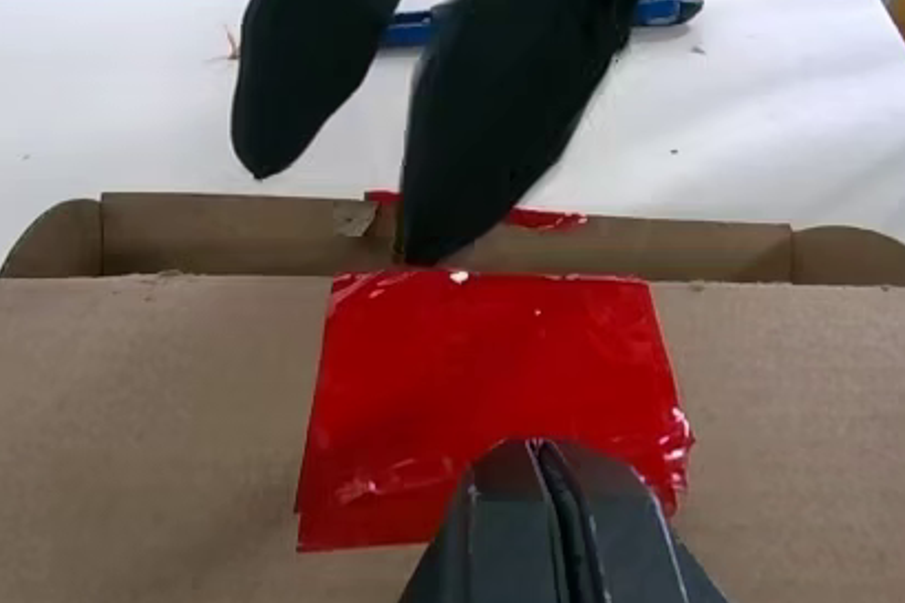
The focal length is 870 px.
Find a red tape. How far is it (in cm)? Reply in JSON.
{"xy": [446, 363], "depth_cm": 11.9}
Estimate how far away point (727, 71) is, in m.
0.305
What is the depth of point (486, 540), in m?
0.068
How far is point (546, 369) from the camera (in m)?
0.118
